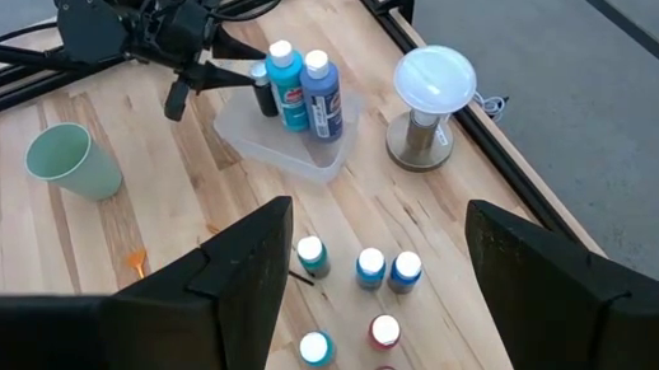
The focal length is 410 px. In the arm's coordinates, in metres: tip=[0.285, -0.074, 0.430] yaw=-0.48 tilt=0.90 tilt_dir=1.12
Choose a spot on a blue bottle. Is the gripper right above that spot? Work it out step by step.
Blue bottle: at (284, 60)
Going straight down, the gripper lands at: (366, 351)
Offset right in the image ≈ -0.094 m
Offset up in the image ≈ 0.308 m
Image right, in the arm's axes = (cos(yaw), sin(yaw)) = (cos(-0.48), sin(-0.48)) = (0.887, -0.462)
Image up, in the arm's axes = (-sin(yaw), cos(yaw)) = (0.462, 0.887)
Move = offset right · image right + offset up · image up = -0.094 · (0.887, -0.462) + 0.308 · (0.462, 0.887) = (0.059, 0.317) m
New position = tip + move = (0.285, -0.074) + (0.059, 0.317) = (0.344, 0.243) m
Length of the move = √(0.059² + 0.317²) = 0.322 m
Lined up (within 0.02 m)? 0.322 ≥ 0.02, so no
